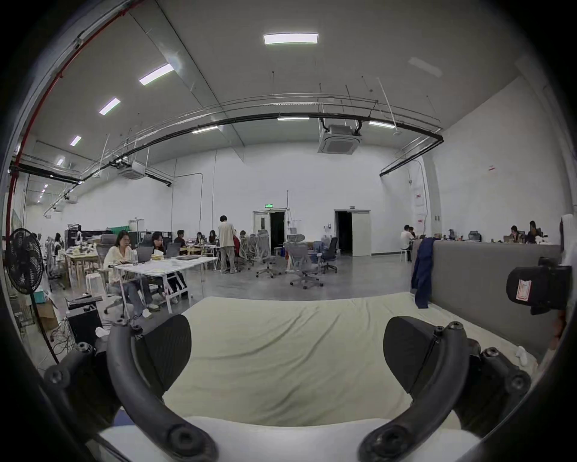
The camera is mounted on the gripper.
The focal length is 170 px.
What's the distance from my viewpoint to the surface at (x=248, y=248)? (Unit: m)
Roughly 5.19 m
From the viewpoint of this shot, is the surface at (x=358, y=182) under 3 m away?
No
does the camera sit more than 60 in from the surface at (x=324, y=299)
Yes
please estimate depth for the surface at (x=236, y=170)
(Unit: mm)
Roughly 7512 mm
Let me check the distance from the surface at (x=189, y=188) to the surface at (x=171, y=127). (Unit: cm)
Roughly 341 cm
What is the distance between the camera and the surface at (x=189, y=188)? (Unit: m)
Roughly 7.59 m
